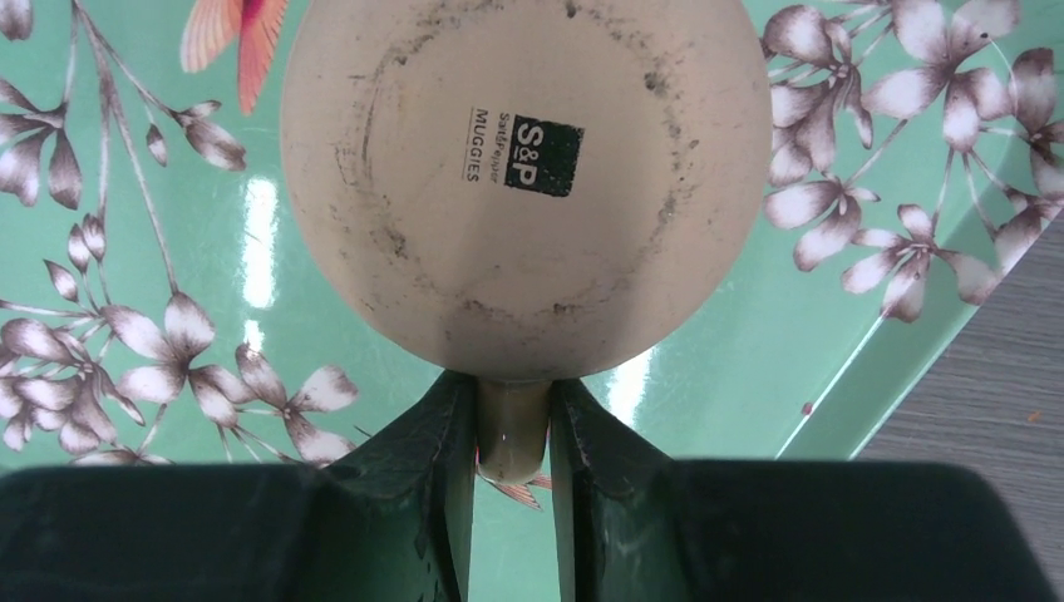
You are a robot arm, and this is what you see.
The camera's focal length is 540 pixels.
Where is the small black square label at column 545, row 141 relative to the green tray at column 164, row 289 in the image, left or right?

Right

In this photo, which way must the small black square label at column 545, row 141 travel vertically to reach the green tray at column 164, row 289: up or down?

Down

Using the small black square label at column 545, row 141 as the baseline, is the green tray at column 164, row 289 farther from the camera or closer to it?

Farther

